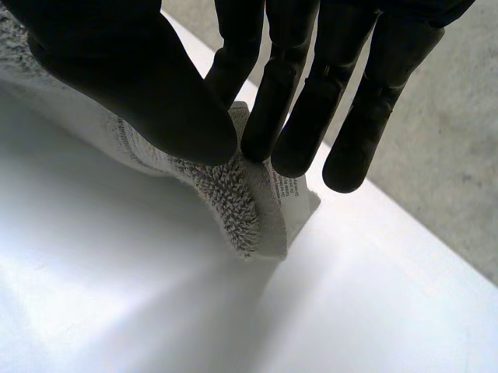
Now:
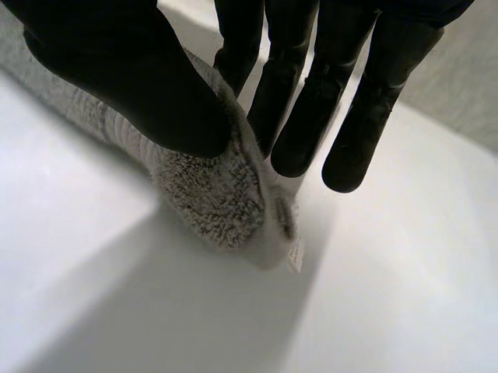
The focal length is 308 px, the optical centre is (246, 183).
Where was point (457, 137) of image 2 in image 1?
[486, 286]
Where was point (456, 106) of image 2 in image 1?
[491, 249]
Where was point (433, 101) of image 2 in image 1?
[462, 234]
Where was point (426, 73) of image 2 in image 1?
[458, 202]
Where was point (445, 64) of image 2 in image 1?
[482, 197]
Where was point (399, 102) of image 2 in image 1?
[421, 224]
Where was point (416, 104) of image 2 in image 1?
[441, 232]
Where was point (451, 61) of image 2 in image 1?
[490, 197]
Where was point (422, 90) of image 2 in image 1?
[450, 219]
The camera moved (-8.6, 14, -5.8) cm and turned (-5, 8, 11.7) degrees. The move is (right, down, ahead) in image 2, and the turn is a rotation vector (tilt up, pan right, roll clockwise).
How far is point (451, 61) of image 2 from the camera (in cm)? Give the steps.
Same point in image 1: (490, 197)
Lens distortion: small
Without the rotation = (490, 197) rotated by (5, -8, -11.7) degrees = (423, 129)
Shift in y = 129 - 61 = 68 px
Pixels from centre = 129 - 183 = -54 px
Depth = (focal length * move down - pixels from centre * move ahead) / shift = (308 * 14 - (-54) * (-5.8)) / 68 = (4312 - 313.2) / 68 = 3998.8 / 68 = 58.8 cm
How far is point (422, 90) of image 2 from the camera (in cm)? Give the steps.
Same point in image 1: (450, 219)
Lens distortion: small
Without the rotation = (450, 219) rotated by (5, -8, -11.7) degrees = (393, 156)
Shift in y = 156 - 90 = 66 px
Pixels from centre = 156 - 183 = -27 px
Depth = (focal length * move down - pixels from centre * move ahead) / shift = (308 * 14 - (-27) * (-5.8)) / 66 = (4312 - 156.6) / 66 = 4155.4 / 66 = 63.0 cm
